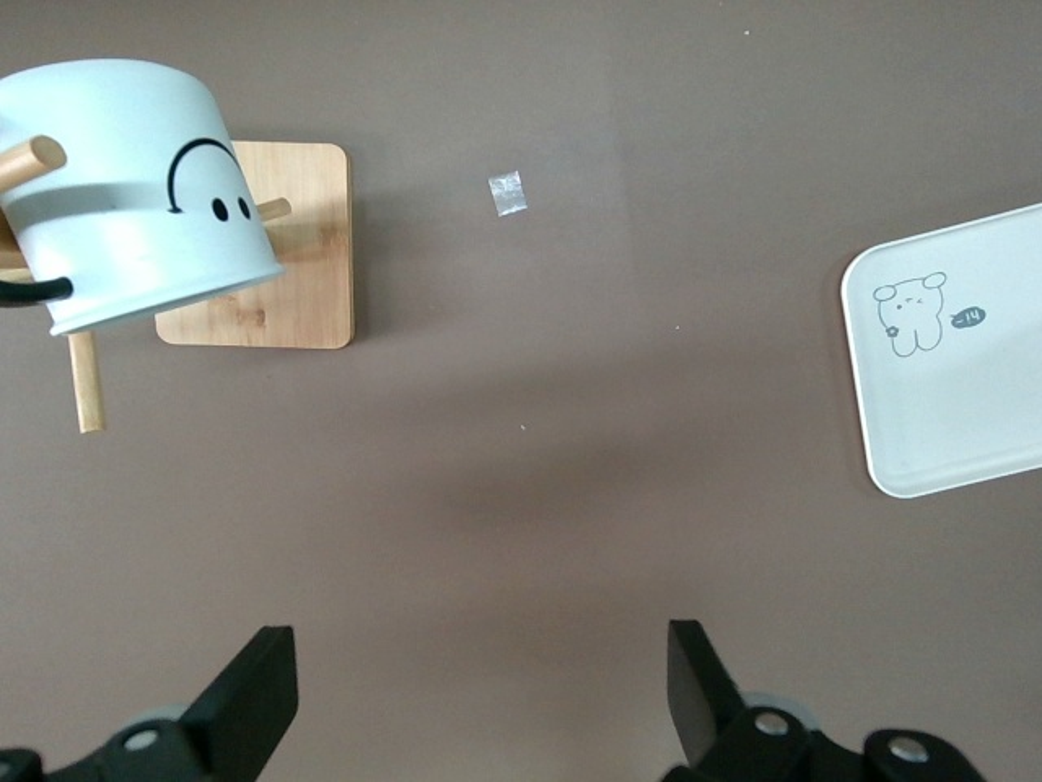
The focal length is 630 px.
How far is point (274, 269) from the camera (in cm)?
27.1
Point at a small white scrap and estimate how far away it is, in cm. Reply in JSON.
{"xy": [505, 186], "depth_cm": 49.9}
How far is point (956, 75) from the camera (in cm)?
48.1
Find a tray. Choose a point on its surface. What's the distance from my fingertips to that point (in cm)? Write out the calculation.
Where the fingertips would meet: pixel (486, 636), depth ≈ 16.4 cm
Tray: pixel (941, 305), depth ≈ 51.3 cm
Ahead = object depth - fingertip depth = 51.3 - 16.4 = 34.9 cm
Right of the fingertips ≈ 35.1 cm
Down from the fingertips ≈ -13.8 cm
Straight-line distance = sqrt(ahead^2 + right^2 + down^2) = sqrt(34.9^2 + 35.1^2 + (-13.8)^2) = 51.4 cm
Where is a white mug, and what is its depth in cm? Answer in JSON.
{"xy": [147, 220], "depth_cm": 23.0}
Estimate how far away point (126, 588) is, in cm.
56.9
